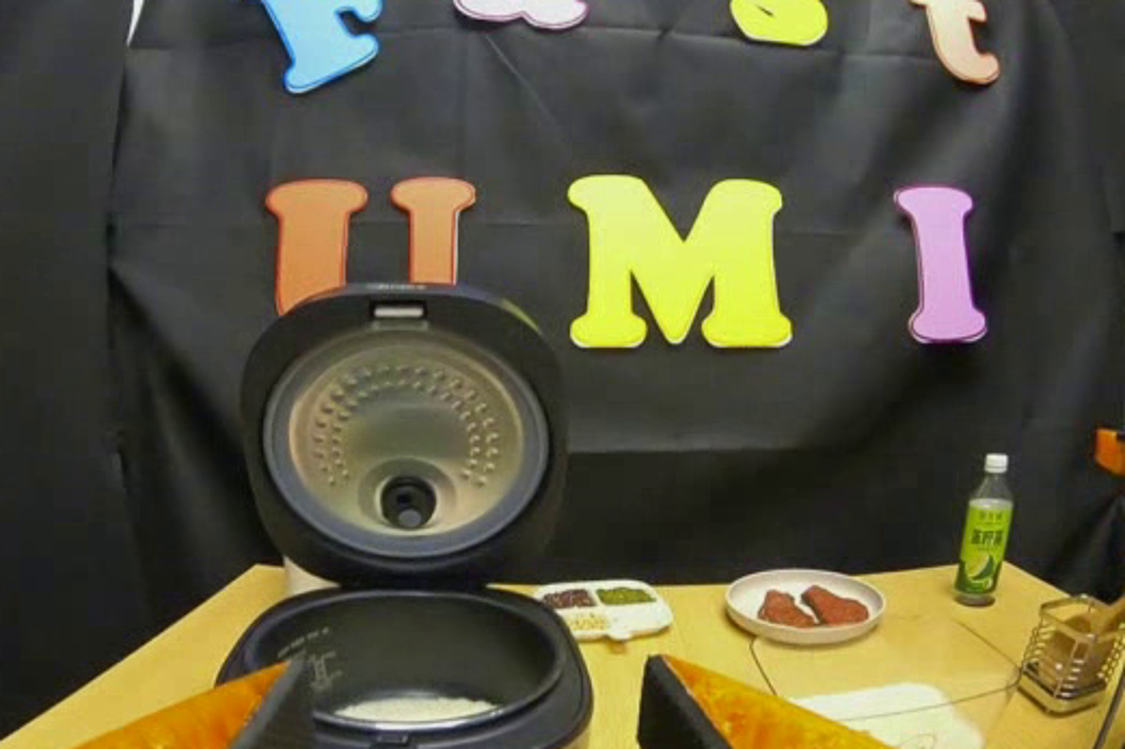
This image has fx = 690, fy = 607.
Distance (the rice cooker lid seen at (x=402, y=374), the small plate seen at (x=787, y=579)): 64.7 cm.
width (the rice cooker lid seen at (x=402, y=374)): 21.4 cm.
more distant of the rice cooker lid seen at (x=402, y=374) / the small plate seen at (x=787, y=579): The small plate.
